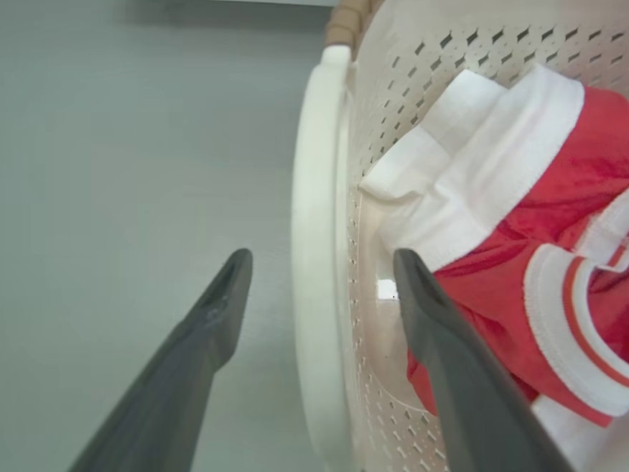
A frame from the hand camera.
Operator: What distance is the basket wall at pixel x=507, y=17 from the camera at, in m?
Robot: 0.151 meters
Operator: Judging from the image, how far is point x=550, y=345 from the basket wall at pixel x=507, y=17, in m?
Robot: 0.140 meters
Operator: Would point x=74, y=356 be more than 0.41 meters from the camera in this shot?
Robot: no
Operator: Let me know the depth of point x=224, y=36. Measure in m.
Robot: 0.294 meters
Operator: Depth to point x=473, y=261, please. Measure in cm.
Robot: 16.1 centimeters
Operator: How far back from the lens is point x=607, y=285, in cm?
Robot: 15.7 centimeters
